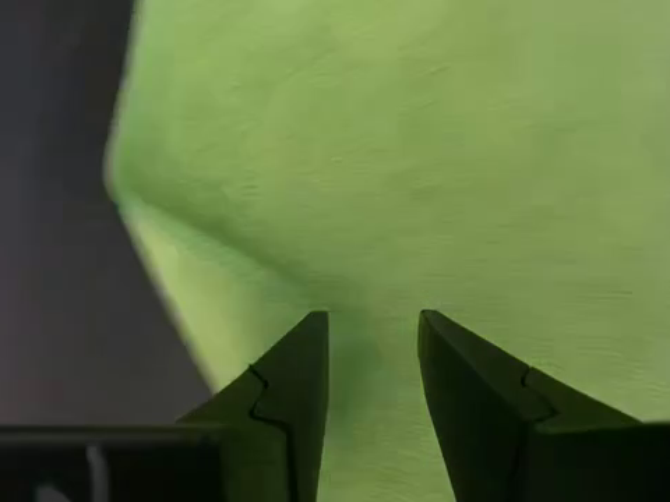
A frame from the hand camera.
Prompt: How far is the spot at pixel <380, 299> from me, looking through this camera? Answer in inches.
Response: 5.3 inches.

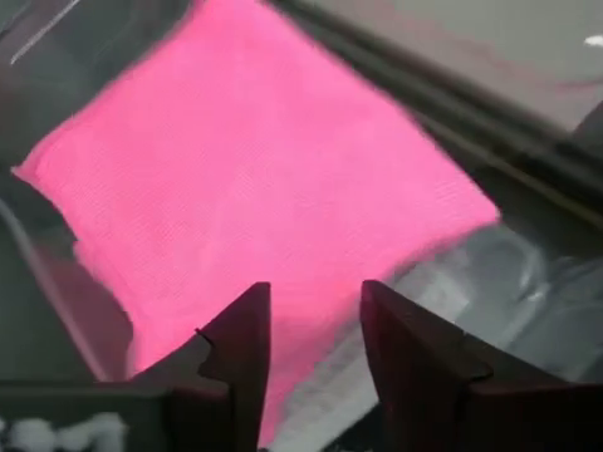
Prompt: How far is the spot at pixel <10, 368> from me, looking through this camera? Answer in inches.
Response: 9.2 inches.

